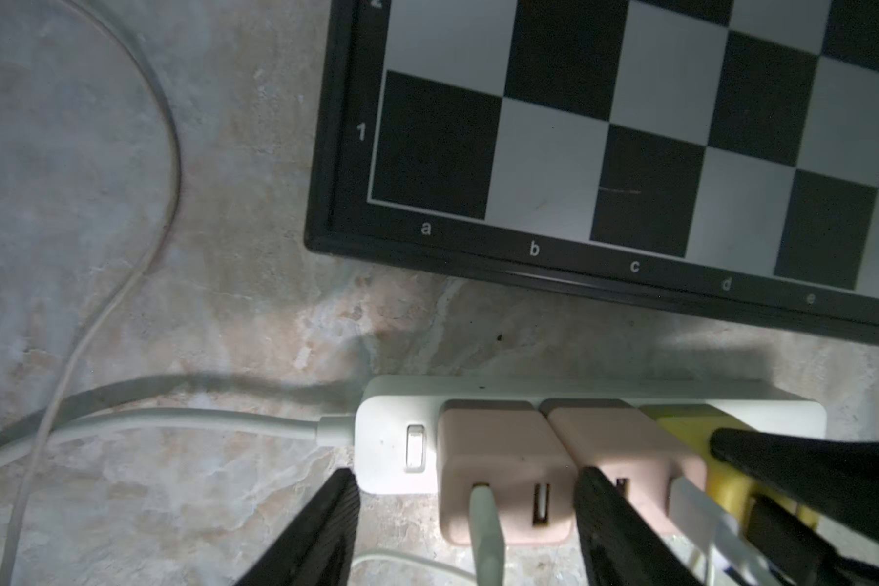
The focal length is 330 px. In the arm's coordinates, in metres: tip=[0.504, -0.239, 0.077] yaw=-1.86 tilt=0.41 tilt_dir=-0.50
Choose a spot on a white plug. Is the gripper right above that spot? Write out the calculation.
White plug: pixel (484, 522)
Spot straight below the gripper: (463, 484)
Gap right in the picture: about 0.004 m
Gap up in the picture: about -0.002 m
Picture right, in the arm's axes = (cos(yaw), sin(yaw)) = (cos(-1.86), sin(-1.86)) = (-0.285, -0.958)
Picture up, in the arm's axes = (-sin(yaw), cos(yaw)) = (0.958, -0.285)
Move = gap right * picture right + gap up * picture up = 0.004 * (-0.285, -0.958) + (-0.002) * (0.958, -0.285) = (-0.003, -0.003) m
New position = tip + move = (0.504, -0.239) + (-0.003, -0.003) = (0.501, -0.242) m
Length of the move = sqrt((-0.003)^2 + (-0.003)^2) = 0.004 m
Lined up (within 0.02 m)? 0.004 < 0.02, so yes
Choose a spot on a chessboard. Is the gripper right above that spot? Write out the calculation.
Chessboard: pixel (659, 126)
Spot straight below the gripper: (463, 484)
Gap right in the picture: about 0.075 m
Gap up in the picture: about 0.108 m
Picture right, in the arm's axes = (cos(yaw), sin(yaw)) = (cos(-1.86), sin(-1.86)) = (-0.285, -0.958)
Picture up, in the arm's axes = (-sin(yaw), cos(yaw)) = (0.958, -0.285)
Move = gap right * picture right + gap up * picture up = 0.075 * (-0.285, -0.958) + 0.108 * (0.958, -0.285) = (0.082, -0.103) m
New position = tip + move = (0.504, -0.239) + (0.082, -0.103) = (0.586, -0.342) m
Length of the move = sqrt(0.082^2 + (-0.103)^2) = 0.132 m
Lined up (within 0.02 m)? 0.132 >= 0.02, so no
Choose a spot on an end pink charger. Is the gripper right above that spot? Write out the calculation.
End pink charger: pixel (503, 456)
Spot straight below the gripper: (463, 484)
Gap right in the picture: about 0.011 m
Gap up in the picture: about 0.008 m
Picture right, in the arm's axes = (cos(yaw), sin(yaw)) = (cos(-1.86), sin(-1.86)) = (-0.285, -0.958)
Picture up, in the arm's axes = (-sin(yaw), cos(yaw)) = (0.958, -0.285)
Move = gap right * picture right + gap up * picture up = 0.011 * (-0.285, -0.958) + 0.008 * (0.958, -0.285) = (0.005, -0.013) m
New position = tip + move = (0.504, -0.239) + (0.005, -0.013) = (0.509, -0.252) m
Length of the move = sqrt(0.005^2 + (-0.013)^2) = 0.014 m
Lined up (within 0.02 m)? 0.014 < 0.02, so yes
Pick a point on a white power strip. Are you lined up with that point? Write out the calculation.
White power strip: pixel (385, 447)
Spot straight below the gripper: (463, 484)
Gap right in the picture: about -0.027 m
Gap up in the picture: about -0.006 m (measured in the arm's xy plane; from this camera angle, the point appears above the landing spot)
Picture right, in the arm's axes = (cos(yaw), sin(yaw)) = (cos(-1.86), sin(-1.86)) = (-0.285, -0.958)
Picture up, in the arm's axes = (-sin(yaw), cos(yaw)) = (0.958, -0.285)
Move = gap right * picture right + gap up * picture up = -0.027 * (-0.285, -0.958) + (-0.006) * (0.958, -0.285) = (0.002, 0.028) m
New position = tip + move = (0.504, -0.239) + (0.002, 0.028) = (0.506, -0.211) m
Length of the move = sqrt(0.002^2 + 0.028^2) = 0.028 m
Lined up (within 0.02 m)? 0.028 >= 0.02, so no
